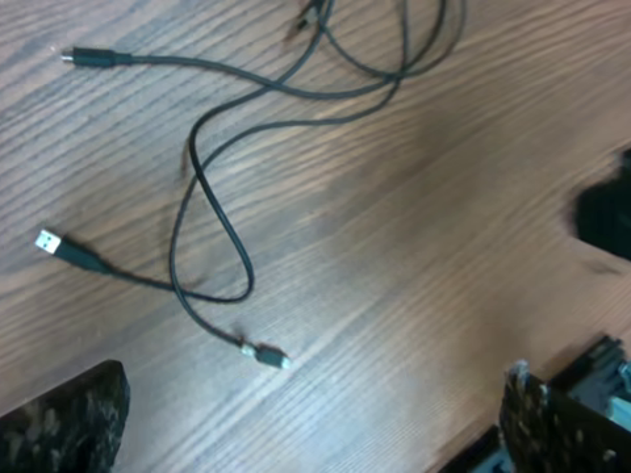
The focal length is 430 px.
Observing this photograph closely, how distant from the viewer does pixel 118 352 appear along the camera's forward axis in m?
0.311

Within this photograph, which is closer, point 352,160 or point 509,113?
point 352,160

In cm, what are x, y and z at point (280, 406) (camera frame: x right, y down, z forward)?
(-2.9, 14.4, 36.2)

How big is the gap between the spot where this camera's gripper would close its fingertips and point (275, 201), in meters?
0.250

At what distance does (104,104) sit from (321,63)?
16.0 centimetres

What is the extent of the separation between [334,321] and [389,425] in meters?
0.125

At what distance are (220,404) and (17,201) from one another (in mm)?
207

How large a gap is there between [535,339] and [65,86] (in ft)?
1.590

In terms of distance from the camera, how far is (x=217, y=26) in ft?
0.997

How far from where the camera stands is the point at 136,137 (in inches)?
11.65

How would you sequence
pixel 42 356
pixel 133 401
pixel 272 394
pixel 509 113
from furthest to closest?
1. pixel 509 113
2. pixel 272 394
3. pixel 133 401
4. pixel 42 356

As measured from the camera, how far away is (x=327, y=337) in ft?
1.207

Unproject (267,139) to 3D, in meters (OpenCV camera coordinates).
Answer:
(-0.037, -0.074, 0.327)

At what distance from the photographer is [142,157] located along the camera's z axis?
0.299 meters

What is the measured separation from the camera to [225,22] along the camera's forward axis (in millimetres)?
305

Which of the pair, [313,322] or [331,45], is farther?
[313,322]

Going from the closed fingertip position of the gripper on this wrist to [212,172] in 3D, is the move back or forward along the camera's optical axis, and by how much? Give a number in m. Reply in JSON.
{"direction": "forward", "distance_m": 0.221}

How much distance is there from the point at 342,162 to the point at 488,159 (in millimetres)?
150

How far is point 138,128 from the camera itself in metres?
0.296

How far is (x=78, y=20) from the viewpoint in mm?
275

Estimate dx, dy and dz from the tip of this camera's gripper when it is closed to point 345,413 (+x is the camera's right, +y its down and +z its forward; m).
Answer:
(0.027, 0.126, 0.289)

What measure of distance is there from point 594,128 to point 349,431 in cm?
39.7

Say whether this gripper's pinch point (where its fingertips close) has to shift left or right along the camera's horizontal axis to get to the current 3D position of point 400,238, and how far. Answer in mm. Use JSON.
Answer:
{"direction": "right", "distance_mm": 75}

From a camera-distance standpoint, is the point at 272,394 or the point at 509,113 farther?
the point at 509,113

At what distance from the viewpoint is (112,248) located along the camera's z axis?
300 millimetres

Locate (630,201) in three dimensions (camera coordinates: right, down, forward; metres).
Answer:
(0.082, -0.009, 0.109)

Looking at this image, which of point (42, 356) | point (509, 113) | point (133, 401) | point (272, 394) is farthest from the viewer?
point (509, 113)
